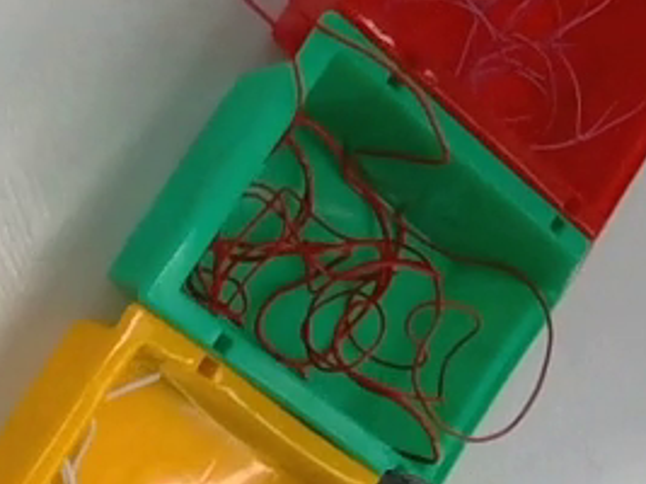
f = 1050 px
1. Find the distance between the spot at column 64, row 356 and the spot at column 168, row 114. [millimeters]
They're about 108 mm apart.
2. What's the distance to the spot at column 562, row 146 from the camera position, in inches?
19.3 in.
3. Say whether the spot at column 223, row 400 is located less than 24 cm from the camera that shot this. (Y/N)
N
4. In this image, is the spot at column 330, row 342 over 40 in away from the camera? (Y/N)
N
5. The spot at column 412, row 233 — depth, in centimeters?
About 48.1 cm.
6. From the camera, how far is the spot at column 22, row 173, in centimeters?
Around 40.5 cm.
